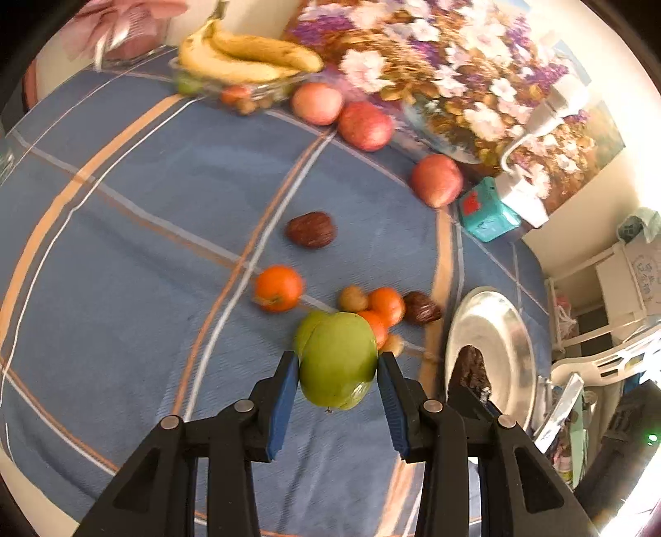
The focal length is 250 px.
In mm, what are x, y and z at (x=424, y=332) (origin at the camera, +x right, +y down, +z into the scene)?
(97, 46, 260)

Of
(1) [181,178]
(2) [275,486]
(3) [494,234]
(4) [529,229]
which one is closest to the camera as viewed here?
(2) [275,486]

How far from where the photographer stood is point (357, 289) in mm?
220

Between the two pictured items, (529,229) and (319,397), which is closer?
(319,397)

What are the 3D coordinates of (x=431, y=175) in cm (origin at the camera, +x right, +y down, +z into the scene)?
(13.1, -15.6, 30.2)

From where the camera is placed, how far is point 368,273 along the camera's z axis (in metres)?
0.252

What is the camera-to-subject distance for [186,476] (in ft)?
0.165

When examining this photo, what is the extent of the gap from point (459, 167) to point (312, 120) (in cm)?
25.6

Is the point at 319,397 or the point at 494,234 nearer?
the point at 319,397

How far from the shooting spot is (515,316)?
0.315m

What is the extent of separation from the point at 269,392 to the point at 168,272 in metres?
0.149

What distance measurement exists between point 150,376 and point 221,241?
0.411 feet

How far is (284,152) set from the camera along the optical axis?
259 mm

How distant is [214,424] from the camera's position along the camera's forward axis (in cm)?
6.4

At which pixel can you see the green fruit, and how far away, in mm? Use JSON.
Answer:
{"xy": [337, 364], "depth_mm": 108}

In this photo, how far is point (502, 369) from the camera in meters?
0.307

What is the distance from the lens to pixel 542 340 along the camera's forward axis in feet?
1.329

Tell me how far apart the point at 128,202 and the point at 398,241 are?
0.291 metres
